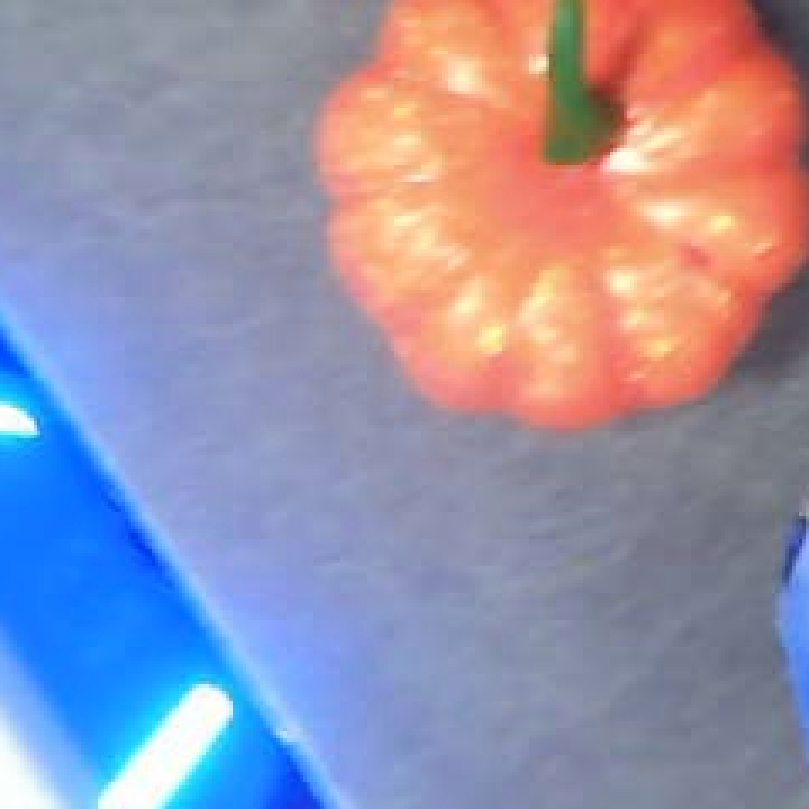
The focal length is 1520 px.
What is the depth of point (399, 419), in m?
0.294
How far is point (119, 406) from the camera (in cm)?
30.5
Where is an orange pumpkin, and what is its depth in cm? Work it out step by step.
Location: (564, 176)
Edge pixels: (336, 214), (799, 145)
Size in pixels = √((799 − 336)² + (214 − 145)²) = 468 px
Real size ≈ 7.4 cm
Depth = focal length × real size / size in pixels = 1520 × 7.4 / 468 = 24.0 cm
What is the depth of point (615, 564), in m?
0.282
